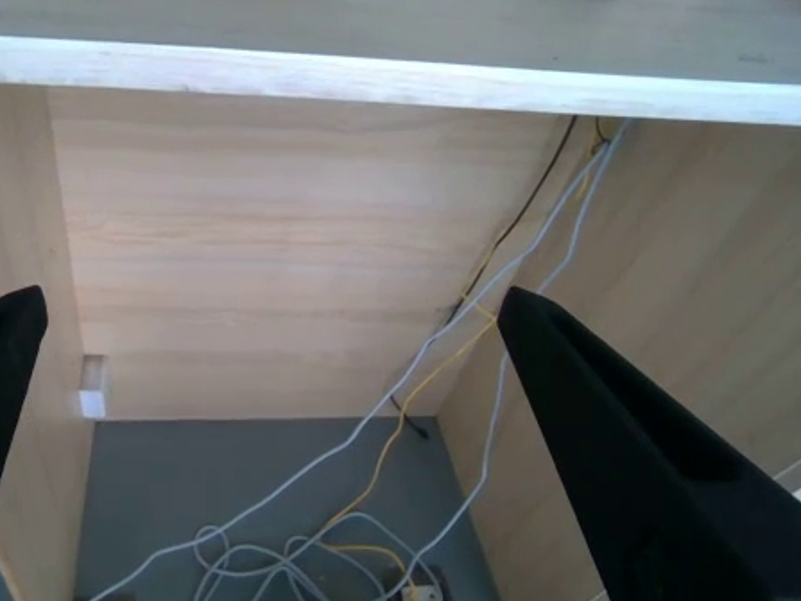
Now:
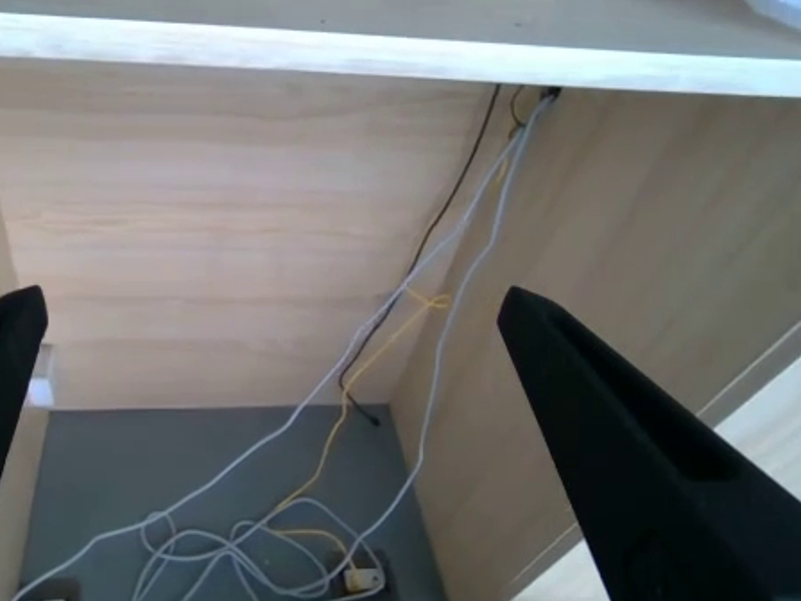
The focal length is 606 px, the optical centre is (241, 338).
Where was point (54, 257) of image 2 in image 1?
[114, 268]
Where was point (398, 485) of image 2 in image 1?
[458, 500]
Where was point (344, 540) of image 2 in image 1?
[402, 557]
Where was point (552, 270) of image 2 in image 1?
[638, 289]
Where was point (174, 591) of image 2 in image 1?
out of view
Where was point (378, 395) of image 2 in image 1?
[427, 408]
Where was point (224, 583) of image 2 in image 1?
[281, 600]
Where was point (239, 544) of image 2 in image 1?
[293, 560]
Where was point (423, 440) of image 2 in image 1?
[478, 455]
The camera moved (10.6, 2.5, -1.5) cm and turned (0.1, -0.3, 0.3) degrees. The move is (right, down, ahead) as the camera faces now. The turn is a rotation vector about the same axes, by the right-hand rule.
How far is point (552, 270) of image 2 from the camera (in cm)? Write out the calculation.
Same point in image 1: (638, 289)
Lens distortion: small
With the camera's turn undone = (638, 289) rotated by (-0.1, 0.3, -0.3) degrees = (642, 288)
Parallax in x = 642 - 552 = 90 px
Pixels from centre = 642 - 241 = 401 px
Depth = (focal length * move right - pixels from centre * move ahead) / parallax = (606 * 10.6 - 401 * (-1.5)) / 90 = (6423.6 - (-601.5)) / 90 = 7025.1 / 90 = 78.1 cm
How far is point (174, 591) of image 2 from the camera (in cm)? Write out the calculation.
Same point in image 1: out of view, so can't triangulate
Depth ~ 105.4 cm
